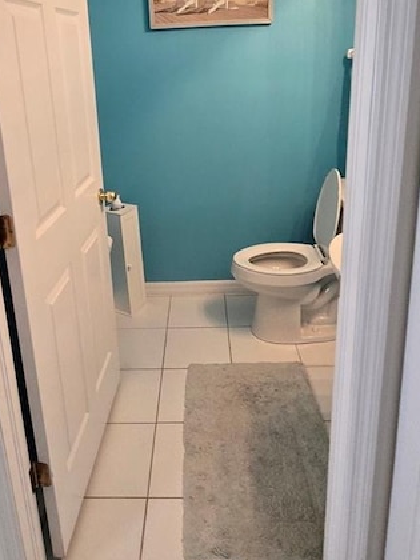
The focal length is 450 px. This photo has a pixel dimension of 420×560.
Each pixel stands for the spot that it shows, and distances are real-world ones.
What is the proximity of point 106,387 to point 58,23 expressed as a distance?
54.8 inches

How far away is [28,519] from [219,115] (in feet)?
6.30

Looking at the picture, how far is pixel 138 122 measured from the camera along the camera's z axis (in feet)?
7.77

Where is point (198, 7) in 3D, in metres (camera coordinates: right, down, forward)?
(-0.06, -1.43, 2.08)

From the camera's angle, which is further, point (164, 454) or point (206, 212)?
point (206, 212)

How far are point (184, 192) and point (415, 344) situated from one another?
1.81 metres

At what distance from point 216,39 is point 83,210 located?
130 cm

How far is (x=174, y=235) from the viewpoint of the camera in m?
2.72

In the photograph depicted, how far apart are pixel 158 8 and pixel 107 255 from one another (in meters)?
1.33

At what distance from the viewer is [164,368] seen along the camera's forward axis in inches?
90.1

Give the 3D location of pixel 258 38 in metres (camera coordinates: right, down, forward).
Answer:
(0.25, -1.29, 2.17)

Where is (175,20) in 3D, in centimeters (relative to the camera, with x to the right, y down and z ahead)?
(-18, -137, 210)

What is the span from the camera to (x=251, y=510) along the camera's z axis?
66.2 inches

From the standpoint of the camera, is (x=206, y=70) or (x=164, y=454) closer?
(x=164, y=454)

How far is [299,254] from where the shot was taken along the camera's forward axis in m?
2.46

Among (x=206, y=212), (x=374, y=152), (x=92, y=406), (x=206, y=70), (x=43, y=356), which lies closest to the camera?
(x=374, y=152)

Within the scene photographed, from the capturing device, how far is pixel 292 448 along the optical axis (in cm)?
189

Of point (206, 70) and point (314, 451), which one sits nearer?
point (314, 451)

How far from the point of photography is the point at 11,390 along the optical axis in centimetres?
115

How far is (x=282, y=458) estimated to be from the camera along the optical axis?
1.85 m

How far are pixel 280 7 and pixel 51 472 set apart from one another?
87.2 inches

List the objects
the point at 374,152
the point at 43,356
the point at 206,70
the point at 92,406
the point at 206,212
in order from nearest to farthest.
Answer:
1. the point at 374,152
2. the point at 43,356
3. the point at 92,406
4. the point at 206,70
5. the point at 206,212

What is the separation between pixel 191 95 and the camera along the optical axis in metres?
2.30
